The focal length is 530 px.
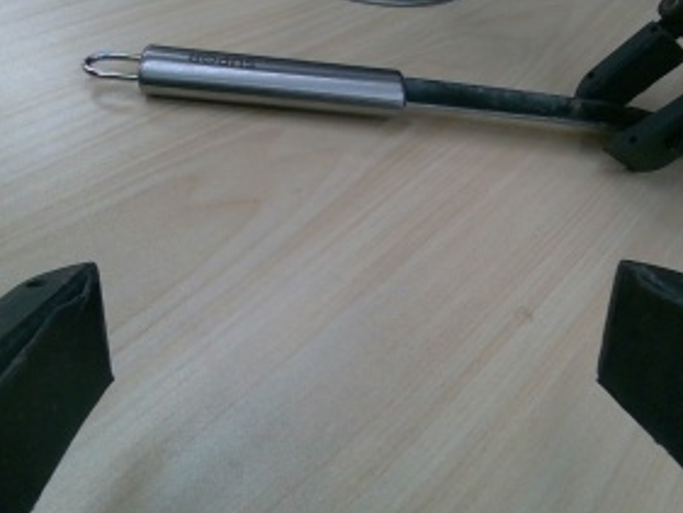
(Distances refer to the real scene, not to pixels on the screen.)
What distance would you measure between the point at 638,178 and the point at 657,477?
0.126m

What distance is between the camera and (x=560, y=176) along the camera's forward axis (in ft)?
0.713

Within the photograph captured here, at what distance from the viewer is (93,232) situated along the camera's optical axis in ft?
0.517

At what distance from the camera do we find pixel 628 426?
15.7 centimetres

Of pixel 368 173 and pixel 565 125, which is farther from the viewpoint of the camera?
pixel 565 125

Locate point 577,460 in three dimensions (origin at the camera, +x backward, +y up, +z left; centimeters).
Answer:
(-14.8, -5.5, -6.4)

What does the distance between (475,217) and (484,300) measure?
0.035 m

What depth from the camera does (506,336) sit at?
16.7 centimetres

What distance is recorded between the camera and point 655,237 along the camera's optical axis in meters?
0.208

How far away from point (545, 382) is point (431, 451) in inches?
1.70

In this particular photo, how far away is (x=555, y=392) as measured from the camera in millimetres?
159

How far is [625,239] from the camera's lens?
203mm

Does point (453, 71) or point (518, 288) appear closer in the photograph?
point (518, 288)

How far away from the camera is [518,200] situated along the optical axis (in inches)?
8.02

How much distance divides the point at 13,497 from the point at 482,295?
0.141 m

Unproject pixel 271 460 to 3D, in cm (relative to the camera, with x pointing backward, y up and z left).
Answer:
(-13.1, -5.1, 1.8)

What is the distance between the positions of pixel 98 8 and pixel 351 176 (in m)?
0.139

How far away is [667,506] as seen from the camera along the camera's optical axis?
14.6 centimetres

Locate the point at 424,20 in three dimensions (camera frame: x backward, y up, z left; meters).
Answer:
(-0.267, 0.119, -0.041)

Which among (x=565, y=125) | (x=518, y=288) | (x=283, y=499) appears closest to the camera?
(x=283, y=499)

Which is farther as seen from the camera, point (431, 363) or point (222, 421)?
point (431, 363)

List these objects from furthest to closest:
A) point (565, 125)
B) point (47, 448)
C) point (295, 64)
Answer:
1. point (565, 125)
2. point (295, 64)
3. point (47, 448)
